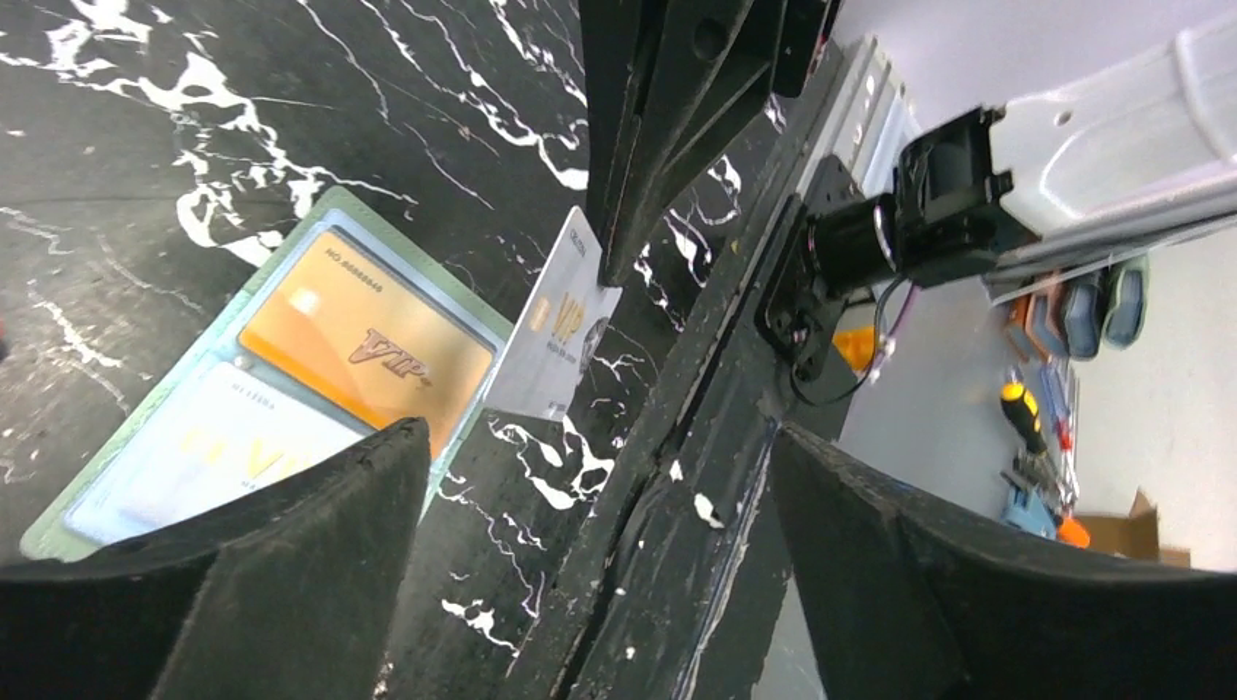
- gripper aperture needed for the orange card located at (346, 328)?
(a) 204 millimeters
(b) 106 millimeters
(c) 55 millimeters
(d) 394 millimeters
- c
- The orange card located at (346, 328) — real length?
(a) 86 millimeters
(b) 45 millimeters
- a
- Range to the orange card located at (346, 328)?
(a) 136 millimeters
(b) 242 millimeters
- b
